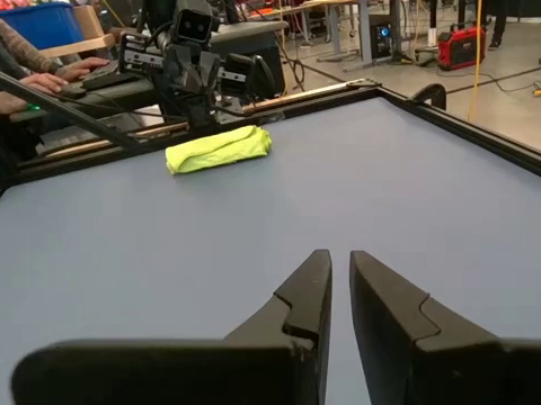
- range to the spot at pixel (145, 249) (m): 0.449
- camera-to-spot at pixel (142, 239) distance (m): 0.473
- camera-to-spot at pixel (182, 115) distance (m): 0.749
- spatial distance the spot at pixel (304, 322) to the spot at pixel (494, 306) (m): 0.260
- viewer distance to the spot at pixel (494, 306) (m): 0.258
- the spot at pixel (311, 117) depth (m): 0.787
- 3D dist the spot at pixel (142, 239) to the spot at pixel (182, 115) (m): 0.354
